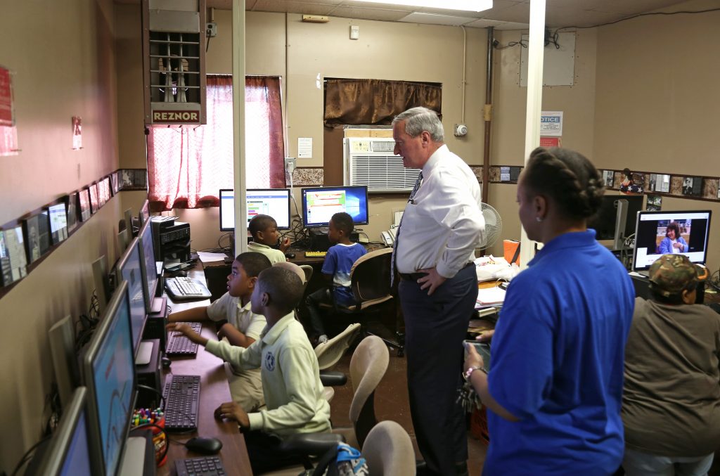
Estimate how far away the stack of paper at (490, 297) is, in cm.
336.5
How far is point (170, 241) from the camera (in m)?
4.363
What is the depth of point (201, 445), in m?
1.787
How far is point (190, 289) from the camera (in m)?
3.576
